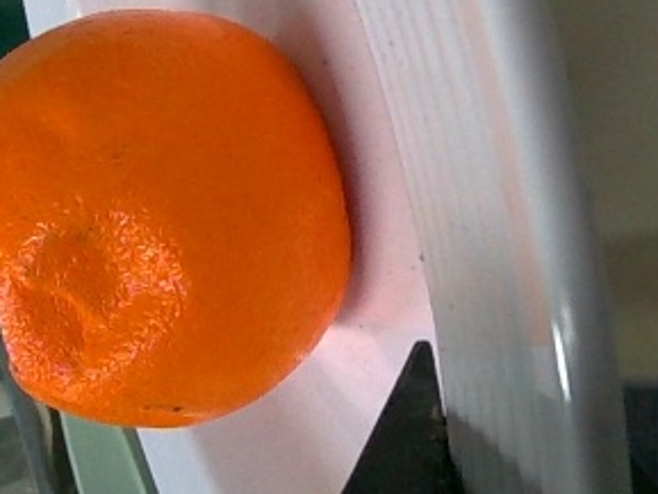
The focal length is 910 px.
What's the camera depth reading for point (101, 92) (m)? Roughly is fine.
0.14 m, roughly.

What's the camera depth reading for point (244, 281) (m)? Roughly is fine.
0.14 m, roughly.

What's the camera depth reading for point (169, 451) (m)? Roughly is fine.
0.22 m, roughly.

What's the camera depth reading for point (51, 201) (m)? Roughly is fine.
0.13 m, roughly.

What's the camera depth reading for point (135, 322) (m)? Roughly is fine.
0.14 m, roughly.

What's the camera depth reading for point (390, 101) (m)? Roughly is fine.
0.07 m, roughly.

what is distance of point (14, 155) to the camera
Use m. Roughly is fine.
0.13 m or so.

